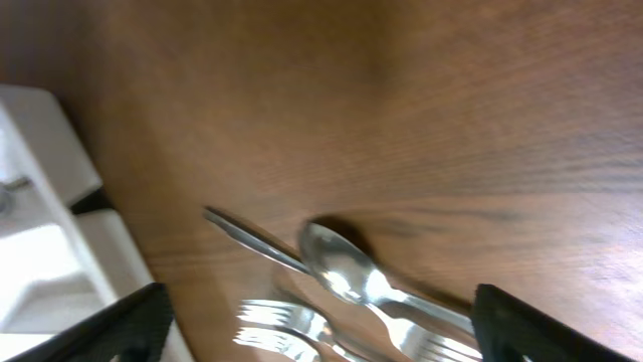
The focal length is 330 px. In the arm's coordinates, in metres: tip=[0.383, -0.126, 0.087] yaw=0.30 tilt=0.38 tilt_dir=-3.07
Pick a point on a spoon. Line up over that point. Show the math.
Spoon: pixel (343, 267)
Spot straight below the gripper: (383, 187)
Offset right in the picture ≈ -0.020 m
Offset up in the picture ≈ -0.054 m
Picture right, in the arm's axes = (cos(yaw), sin(yaw)) = (cos(0.30), sin(0.30)) = (0.955, 0.296)
Picture up, in the arm's axes = (-sin(yaw), cos(yaw)) = (-0.296, 0.955)
Move = offset right × picture right + offset up × picture up = -0.020 × (0.955, 0.296) + (-0.054) × (-0.296, 0.955) = (-0.003, -0.057) m
New position = tip + move = (0.383, -0.126) + (-0.003, -0.057) = (0.380, -0.183) m
Distance to move = √((-0.003)² + (-0.057)²) = 0.057 m
Lined up already (within 0.02 m)? 0.057 ≥ 0.02, so no
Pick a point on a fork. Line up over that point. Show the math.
Fork: pixel (275, 341)
Spot straight below the gripper: (383, 187)
Offset right in the picture ≈ -0.074 m
Offset up in the picture ≈ -0.140 m
Picture right, in the arm's axes = (cos(yaw), sin(yaw)) = (cos(0.30), sin(0.30)) = (0.955, 0.296)
Picture up, in the arm's axes = (-sin(yaw), cos(yaw)) = (-0.296, 0.955)
Move = offset right × picture right + offset up × picture up = -0.074 × (0.955, 0.296) + (-0.140) × (-0.296, 0.955) = (-0.029, -0.156) m
New position = tip + move = (0.383, -0.126) + (-0.029, -0.156) = (0.354, -0.282) m
Distance to move = √((-0.029)² + (-0.156)²) = 0.159 m
Lined up already (within 0.02 m)? 0.159 ≥ 0.02, so no
